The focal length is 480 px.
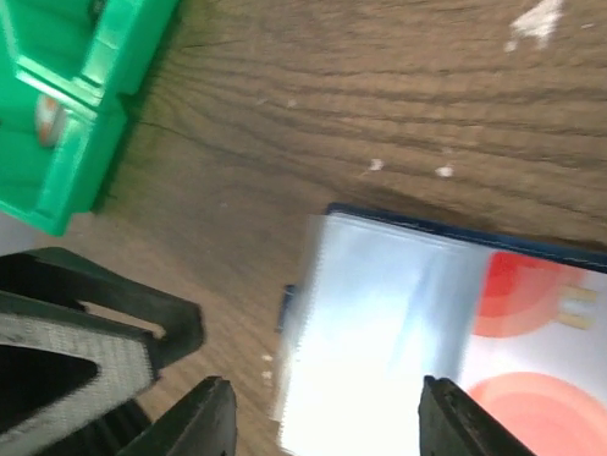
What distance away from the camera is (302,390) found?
7.61 inches

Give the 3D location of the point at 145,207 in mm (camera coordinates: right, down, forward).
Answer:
(-115, -15, 353)

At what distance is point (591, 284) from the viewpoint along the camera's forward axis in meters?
0.13

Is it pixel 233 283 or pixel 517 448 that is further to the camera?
pixel 233 283

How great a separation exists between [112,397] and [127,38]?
0.878 ft

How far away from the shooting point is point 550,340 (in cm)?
13.3

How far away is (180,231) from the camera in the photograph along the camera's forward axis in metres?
0.31

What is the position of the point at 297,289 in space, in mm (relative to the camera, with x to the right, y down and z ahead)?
(-2, 26, 200)

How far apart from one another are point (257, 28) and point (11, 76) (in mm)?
314

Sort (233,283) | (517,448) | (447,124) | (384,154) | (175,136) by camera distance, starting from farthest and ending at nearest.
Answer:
(175,136) → (233,283) → (384,154) → (447,124) → (517,448)

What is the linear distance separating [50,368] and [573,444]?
0.16m

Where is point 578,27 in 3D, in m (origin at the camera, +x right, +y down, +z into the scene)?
(0.087, -0.063, 0.147)

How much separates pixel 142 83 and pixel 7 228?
323 mm

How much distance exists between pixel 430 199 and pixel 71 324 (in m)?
0.13

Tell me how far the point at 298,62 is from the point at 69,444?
0.32 m

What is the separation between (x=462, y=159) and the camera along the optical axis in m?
0.17

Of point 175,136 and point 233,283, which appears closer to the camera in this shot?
point 233,283

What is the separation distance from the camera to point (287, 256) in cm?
23.5

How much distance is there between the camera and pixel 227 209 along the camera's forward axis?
0.28m

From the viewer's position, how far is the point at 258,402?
23.9 cm

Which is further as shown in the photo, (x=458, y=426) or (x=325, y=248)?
(x=325, y=248)

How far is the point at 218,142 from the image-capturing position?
291 millimetres

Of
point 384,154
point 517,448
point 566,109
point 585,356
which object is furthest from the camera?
point 384,154
